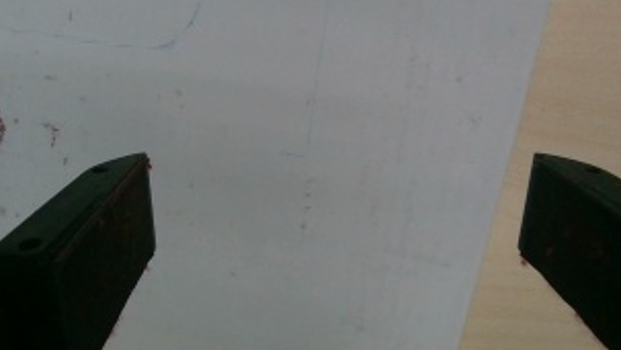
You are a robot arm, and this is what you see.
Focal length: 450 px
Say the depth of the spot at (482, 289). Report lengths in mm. About 310 mm.
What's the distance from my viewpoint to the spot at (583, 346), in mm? Somewhere near 322 mm.
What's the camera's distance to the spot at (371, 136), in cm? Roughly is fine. The camera is 27 cm from the spot at (371, 136).
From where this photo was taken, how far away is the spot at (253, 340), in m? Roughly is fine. The depth is 0.30 m.
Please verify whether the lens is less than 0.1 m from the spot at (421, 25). no
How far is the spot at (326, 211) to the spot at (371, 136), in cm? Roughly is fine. About 5 cm, straight-line.
